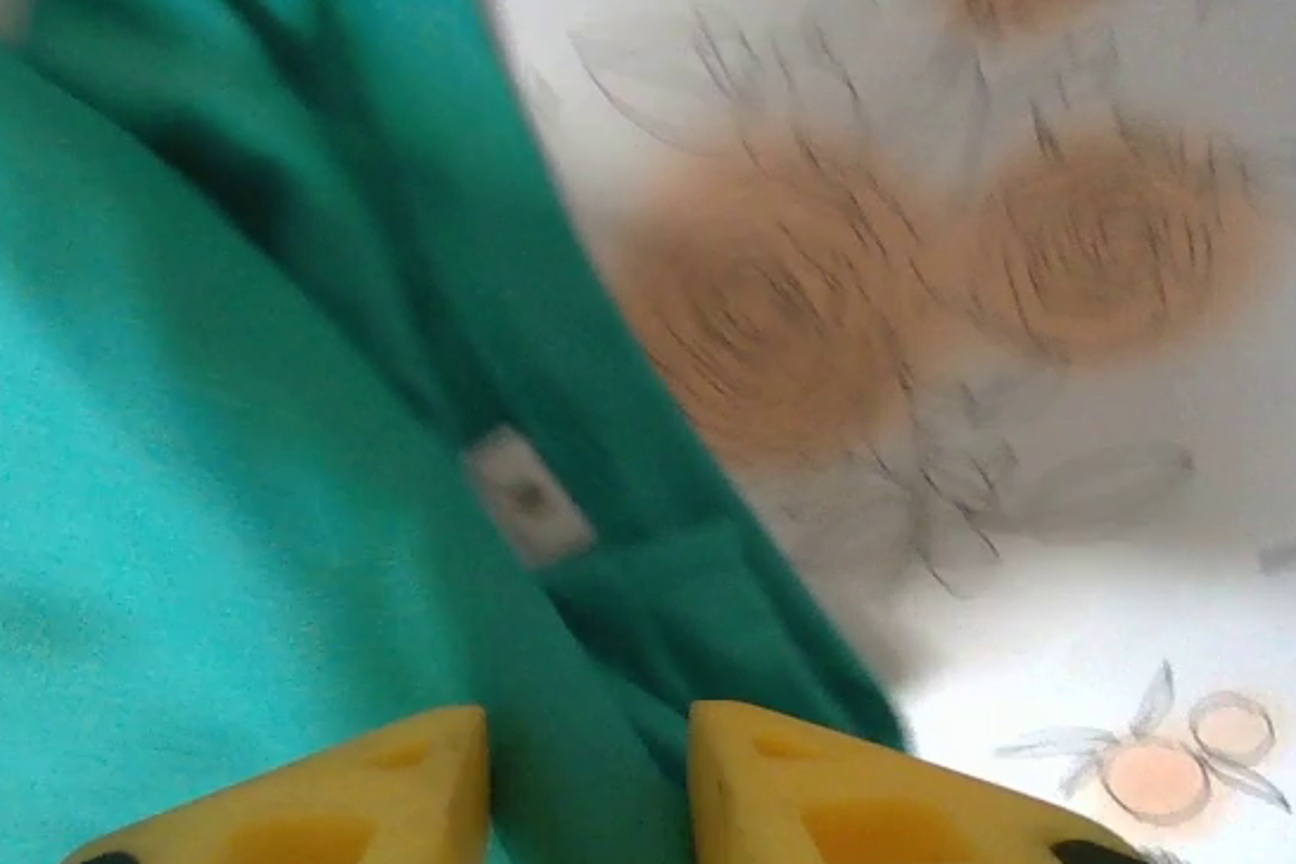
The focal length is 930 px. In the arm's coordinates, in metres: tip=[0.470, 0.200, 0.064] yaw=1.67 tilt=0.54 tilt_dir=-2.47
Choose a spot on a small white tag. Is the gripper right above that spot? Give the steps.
Small white tag: at (532, 509)
Where the gripper would land: (598, 740)
Gap right in the picture ≈ -0.020 m
Gap up in the picture ≈ 0.020 m
Picture right, in the arm's axes = (cos(yaw), sin(yaw)) = (cos(1.67), sin(1.67)) = (-0.099, 0.995)
Picture up, in the arm's axes = (-sin(yaw), cos(yaw)) = (-0.995, -0.099)
Move = gap right × picture right + gap up × picture up = -0.020 × (-0.099, 0.995) + 0.020 × (-0.995, -0.099) = (-0.018, -0.022) m
Target = tip + move = (0.470, 0.200) + (-0.018, -0.022) = (0.452, 0.178) m
Length of the move = √((-0.018)² + (-0.022)²) = 0.028 m
Lined up (within 0.02 m)? 0.028 ≥ 0.02, so no
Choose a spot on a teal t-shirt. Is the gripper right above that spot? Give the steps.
Teal t-shirt: at (188, 271)
Where the gripper would land: (598, 740)
Gap right in the picture ≈ -0.052 m
Gap up in the picture ≈ 0.052 m
Picture right, in the arm's axes = (cos(yaw), sin(yaw)) = (cos(1.67), sin(1.67)) = (-0.099, 0.995)
Picture up, in the arm's axes = (-sin(yaw), cos(yaw)) = (-0.995, -0.099)
Move = gap right × picture right + gap up × picture up = -0.052 × (-0.099, 0.995) + 0.052 × (-0.995, -0.099) = (-0.047, -0.057) m
Target = tip + move = (0.470, 0.200) + (-0.047, -0.057) = (0.423, 0.143) m
Length of the move = √((-0.047)² + (-0.057)²) = 0.074 m
Lined up (within 0.02 m)? 0.074 ≥ 0.02, so no
